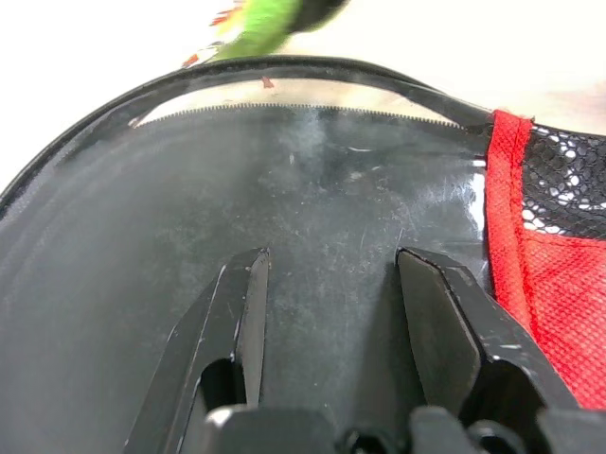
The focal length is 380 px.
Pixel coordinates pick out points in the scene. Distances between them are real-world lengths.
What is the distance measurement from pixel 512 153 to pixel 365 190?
4.9 cm

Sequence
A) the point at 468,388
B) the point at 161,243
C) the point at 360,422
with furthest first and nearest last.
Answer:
the point at 161,243 > the point at 360,422 > the point at 468,388

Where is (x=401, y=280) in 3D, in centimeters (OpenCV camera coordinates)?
(2.8, 1.5, 10.4)

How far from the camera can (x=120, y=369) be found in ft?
0.335

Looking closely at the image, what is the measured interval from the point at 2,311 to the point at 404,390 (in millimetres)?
124

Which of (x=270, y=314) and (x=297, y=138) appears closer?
(x=270, y=314)

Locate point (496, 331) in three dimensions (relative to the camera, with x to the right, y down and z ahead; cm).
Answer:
(3.4, 1.8, 6.5)

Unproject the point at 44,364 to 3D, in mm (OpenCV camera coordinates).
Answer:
(-75, 39, 106)

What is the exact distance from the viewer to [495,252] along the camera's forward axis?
0.107m

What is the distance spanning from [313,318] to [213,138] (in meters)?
0.085

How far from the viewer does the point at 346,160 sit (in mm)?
137

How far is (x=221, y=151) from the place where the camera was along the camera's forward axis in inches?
5.70

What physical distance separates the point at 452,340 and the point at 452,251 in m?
0.046

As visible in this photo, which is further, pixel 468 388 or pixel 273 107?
pixel 273 107

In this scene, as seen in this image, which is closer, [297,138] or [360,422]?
[360,422]

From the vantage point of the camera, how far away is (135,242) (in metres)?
0.126

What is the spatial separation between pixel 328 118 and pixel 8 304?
12.8cm

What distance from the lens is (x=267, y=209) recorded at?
0.128m

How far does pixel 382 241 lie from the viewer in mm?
117

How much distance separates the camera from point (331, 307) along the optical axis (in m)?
0.106

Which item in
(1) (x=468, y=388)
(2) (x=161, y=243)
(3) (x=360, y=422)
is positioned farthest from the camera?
(2) (x=161, y=243)

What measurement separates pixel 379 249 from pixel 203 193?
2.57 inches

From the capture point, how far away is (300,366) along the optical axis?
9.8 cm
